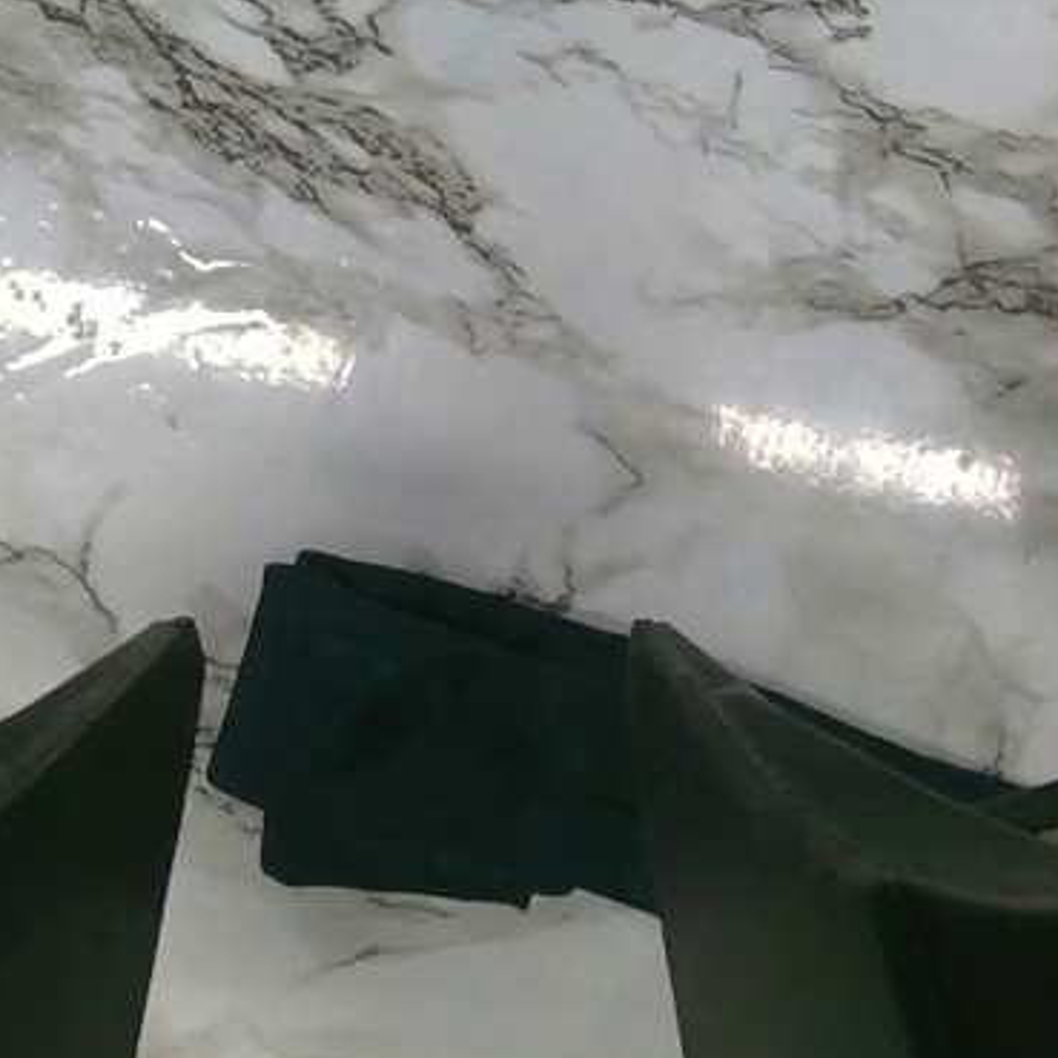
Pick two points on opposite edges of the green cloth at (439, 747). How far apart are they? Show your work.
Physical size ≈ 6.1 cm
Edge pixels: (426, 893), (454, 585)
Apparent size = √((454 − 426)² + (893 − 585)²) = 309 px
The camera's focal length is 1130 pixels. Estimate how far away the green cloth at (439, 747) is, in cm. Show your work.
Depth = focal length × physical size / apparent size = 1130 × 6.1 / 309 = 22.3 cm
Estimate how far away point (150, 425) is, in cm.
21.4
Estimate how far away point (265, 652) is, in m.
0.209
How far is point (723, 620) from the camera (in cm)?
23.1
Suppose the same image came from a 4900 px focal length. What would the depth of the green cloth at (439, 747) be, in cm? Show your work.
Depth = focal length × physical size / apparent size = 4900 × 6.1 / 309 = 96.7 cm
